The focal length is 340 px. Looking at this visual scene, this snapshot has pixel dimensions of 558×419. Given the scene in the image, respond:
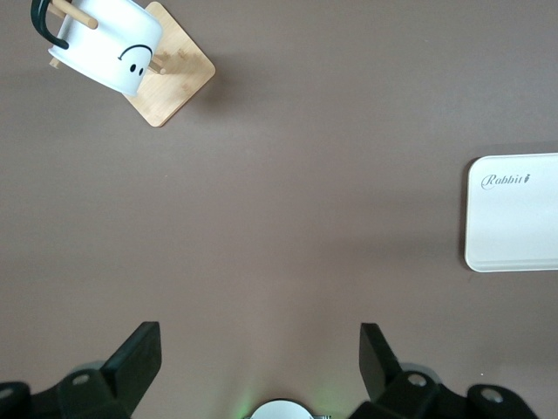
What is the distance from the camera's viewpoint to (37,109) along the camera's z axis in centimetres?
64.1

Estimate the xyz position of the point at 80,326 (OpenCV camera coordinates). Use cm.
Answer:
(-42.7, 23.9, 71.0)

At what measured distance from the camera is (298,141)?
0.630m

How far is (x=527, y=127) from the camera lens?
1.997ft

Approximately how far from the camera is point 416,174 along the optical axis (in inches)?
24.83

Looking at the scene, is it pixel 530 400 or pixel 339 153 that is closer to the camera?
pixel 339 153

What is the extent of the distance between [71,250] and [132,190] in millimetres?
183

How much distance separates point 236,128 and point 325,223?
0.808 ft

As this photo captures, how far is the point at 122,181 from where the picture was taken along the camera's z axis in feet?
2.154

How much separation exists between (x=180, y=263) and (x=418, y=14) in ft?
2.092

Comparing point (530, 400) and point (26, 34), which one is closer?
point (26, 34)

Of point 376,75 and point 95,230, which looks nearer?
point 376,75

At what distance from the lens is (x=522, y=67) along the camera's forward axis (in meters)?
0.593

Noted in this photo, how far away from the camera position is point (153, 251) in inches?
26.65

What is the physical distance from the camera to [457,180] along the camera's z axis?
2.063ft

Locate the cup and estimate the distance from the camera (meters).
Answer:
[109,44], 0.343 meters

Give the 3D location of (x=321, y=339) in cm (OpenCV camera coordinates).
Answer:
(8.1, 25.8, 69.2)

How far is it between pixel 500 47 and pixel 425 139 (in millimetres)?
198
